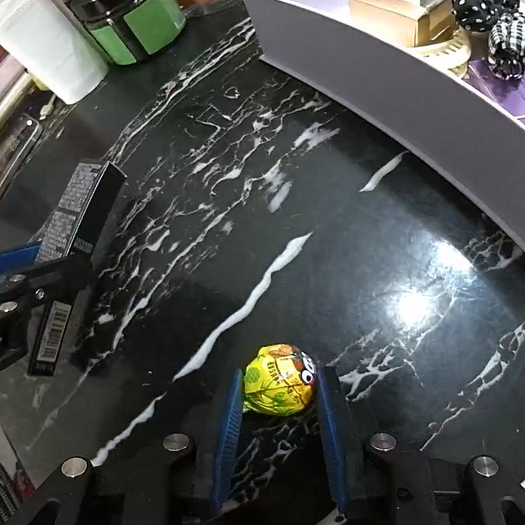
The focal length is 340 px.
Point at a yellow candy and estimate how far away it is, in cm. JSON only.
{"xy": [279, 381], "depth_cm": 10.8}
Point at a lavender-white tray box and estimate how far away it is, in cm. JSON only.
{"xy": [436, 124], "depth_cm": 12.0}
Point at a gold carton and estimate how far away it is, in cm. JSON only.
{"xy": [405, 6], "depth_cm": 12.7}
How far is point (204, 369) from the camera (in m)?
0.149
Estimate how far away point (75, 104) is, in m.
0.231
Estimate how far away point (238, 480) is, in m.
0.134
